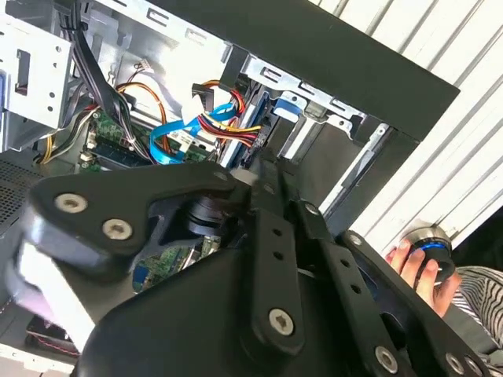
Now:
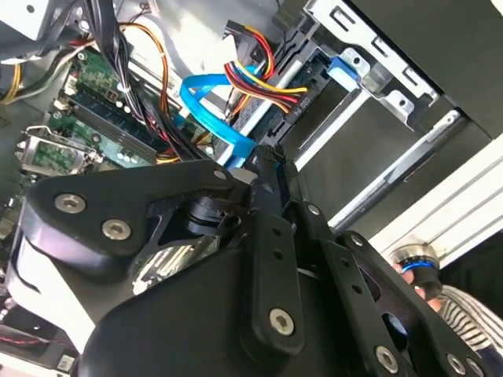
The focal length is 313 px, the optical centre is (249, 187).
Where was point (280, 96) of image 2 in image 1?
[243, 134]
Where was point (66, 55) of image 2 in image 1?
[84, 117]
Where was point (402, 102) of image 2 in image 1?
[341, 122]
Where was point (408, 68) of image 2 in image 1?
[333, 99]
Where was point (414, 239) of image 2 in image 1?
[421, 223]
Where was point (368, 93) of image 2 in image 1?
[313, 120]
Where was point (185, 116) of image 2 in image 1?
[185, 150]
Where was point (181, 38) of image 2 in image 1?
[173, 85]
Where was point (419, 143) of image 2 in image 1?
[362, 152]
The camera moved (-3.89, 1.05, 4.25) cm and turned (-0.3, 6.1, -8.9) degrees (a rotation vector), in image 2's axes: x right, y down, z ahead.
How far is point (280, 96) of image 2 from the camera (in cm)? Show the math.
Same point in image 1: (243, 134)
Lens distortion: small
Without the rotation = (243, 134) rotated by (0.3, -6.1, 8.9) degrees = (218, 129)
Shift in x = 218 − 280 = -62 px
Pixels from centre = 218 − 249 = -31 px
Depth = (focal length × move right − pixels from centre × move ahead) ÷ shift = (313 × (-3.89) − (-31) × 4.25) ÷ (-62) = (-1217.57 − (-131.75)) ÷ (-62) = -1085.82 ÷ (-62) = 17.5 cm
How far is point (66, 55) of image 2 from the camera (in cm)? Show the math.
Same point in image 1: (84, 117)
Lens distortion: small
Without the rotation = (84, 117) rotated by (0.3, -6.1, 8.9) degrees = (53, 82)
Shift in y = 82 − 55 = 27 px
Pixels from centre = 82 − 187 = -105 px
Depth = (focal length × move down − pixels from centre × move ahead) ÷ shift = (313 × 1.05 − (-105) × 4.25) ÷ 27 = (328.65 − (-446.25)) ÷ 27 = 774.9 ÷ 27 = 28.7 cm
